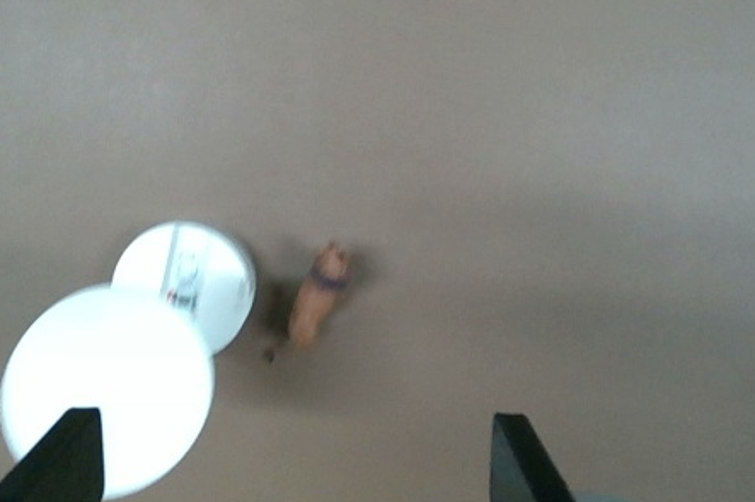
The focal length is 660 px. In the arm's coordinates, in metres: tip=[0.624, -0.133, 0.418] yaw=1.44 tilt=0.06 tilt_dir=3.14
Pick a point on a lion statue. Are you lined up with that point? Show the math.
Lion statue: at (319, 296)
Where the gripper would land: (330, 268)
Error right in the image ~ -0.010 m
Error up in the image ~ -0.024 m
Image right, in the arm's axes = (cos(yaw), sin(yaw)) = (cos(1.44), sin(1.44)) = (0.130, 0.991)
Image up, in the arm's axes = (-sin(yaw), cos(yaw)) = (-0.991, 0.130)
Move = error right * image right + error up * image up = -0.010 * (0.130, 0.991) + (-0.024) * (-0.991, 0.130) = (0.022, -0.013) m
Target = tip + move = (0.624, -0.133) + (0.022, -0.013) = (0.646, -0.146) m
Length of the move = sqrt(0.022**2 + (-0.013)**2) = 0.026 m
Lined up (within 0.02 m)? 0.026 >= 0.02, so no
